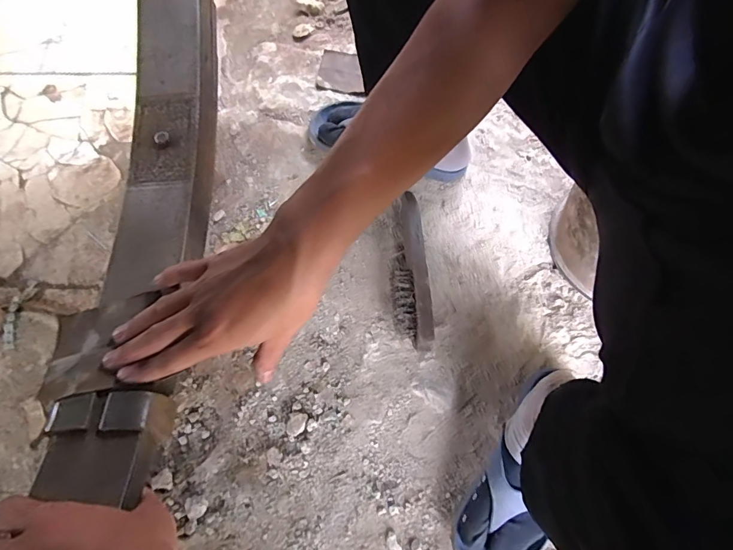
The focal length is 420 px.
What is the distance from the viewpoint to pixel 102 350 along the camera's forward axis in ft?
1.137

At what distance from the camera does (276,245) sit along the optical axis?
0.923ft

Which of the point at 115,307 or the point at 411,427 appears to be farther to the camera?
the point at 411,427

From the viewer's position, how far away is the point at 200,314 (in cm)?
29.8

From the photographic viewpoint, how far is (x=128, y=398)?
31.7 cm

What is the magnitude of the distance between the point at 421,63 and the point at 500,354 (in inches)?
16.26

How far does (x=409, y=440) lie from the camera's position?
54.5 cm

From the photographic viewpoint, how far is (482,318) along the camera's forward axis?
583mm

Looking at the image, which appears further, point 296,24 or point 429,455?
point 296,24

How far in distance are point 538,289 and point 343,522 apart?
1.330 feet

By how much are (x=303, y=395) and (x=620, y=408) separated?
1.391 ft

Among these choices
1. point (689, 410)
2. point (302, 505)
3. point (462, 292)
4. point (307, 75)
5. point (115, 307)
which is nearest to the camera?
point (689, 410)

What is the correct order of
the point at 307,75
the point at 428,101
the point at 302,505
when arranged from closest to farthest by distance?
the point at 428,101, the point at 302,505, the point at 307,75

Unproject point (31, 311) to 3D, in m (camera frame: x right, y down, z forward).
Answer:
(-0.469, 0.052, 0.650)

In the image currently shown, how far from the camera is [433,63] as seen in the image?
0.877ft

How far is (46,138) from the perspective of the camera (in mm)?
773

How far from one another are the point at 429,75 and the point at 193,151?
25.3 centimetres

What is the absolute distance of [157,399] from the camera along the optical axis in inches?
12.62

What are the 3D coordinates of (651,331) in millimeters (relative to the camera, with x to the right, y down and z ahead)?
(168, 33, 230)

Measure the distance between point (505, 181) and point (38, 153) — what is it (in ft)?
2.541

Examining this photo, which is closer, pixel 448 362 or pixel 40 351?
pixel 448 362

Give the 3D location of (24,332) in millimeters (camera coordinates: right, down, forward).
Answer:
(-471, 80, 640)

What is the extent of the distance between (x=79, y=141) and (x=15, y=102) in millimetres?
167
